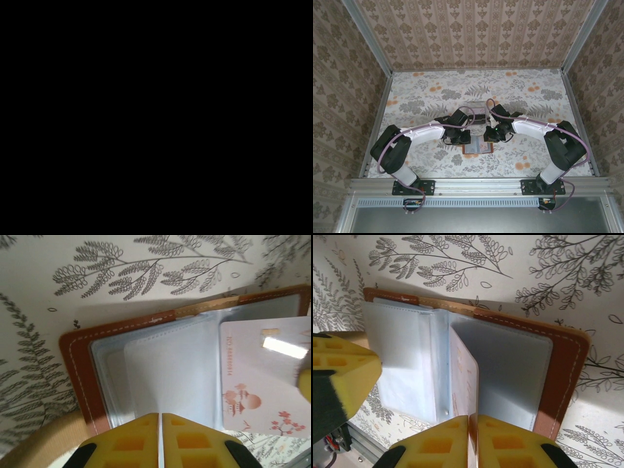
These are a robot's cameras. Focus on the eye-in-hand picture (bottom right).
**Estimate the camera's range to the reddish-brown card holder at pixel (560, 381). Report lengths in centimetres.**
9.5 centimetres

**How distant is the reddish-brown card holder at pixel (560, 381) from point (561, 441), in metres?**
0.044 metres

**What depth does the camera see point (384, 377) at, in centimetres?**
15.4 centimetres

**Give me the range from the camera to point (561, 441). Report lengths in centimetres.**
11.3 centimetres

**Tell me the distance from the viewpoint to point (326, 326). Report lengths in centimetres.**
21.8 centimetres

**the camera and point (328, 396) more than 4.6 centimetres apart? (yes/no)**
Yes

